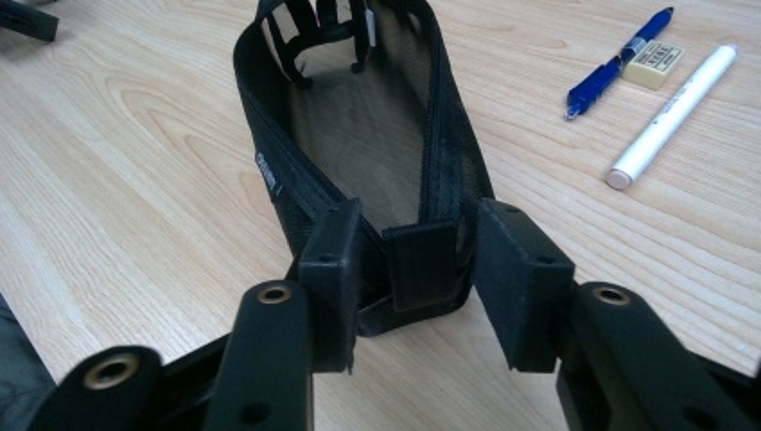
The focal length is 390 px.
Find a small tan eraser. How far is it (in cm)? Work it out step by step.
Location: (648, 69)
Endpoints: (639, 53), (668, 74)
Span in the image = √((668 − 639)² + (74 − 53)²) = 36 px
Physical span ≈ 2.2 cm
Distance = focal length × physical span / span in the image = 390 × 2.2 / 36 = 23.8 cm
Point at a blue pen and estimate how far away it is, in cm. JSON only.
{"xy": [586, 94], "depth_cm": 23.5}
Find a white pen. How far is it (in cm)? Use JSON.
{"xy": [641, 153], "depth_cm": 20.2}
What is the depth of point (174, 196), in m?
0.23
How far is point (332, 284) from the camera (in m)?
0.07
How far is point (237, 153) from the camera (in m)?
0.24
